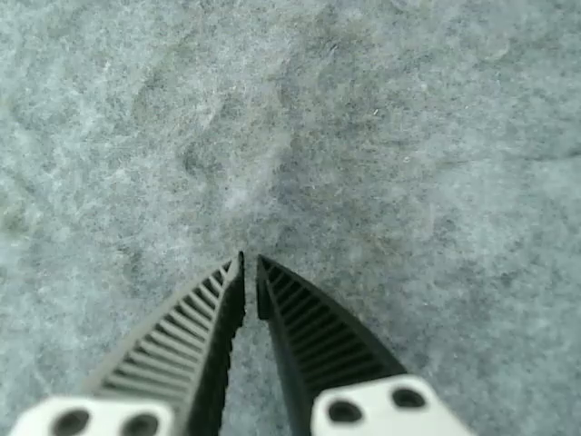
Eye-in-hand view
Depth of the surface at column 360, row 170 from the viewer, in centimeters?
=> 14.9
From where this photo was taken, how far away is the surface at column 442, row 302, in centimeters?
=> 13.8
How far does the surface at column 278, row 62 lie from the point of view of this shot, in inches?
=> 6.2
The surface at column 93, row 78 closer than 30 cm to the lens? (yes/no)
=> Yes
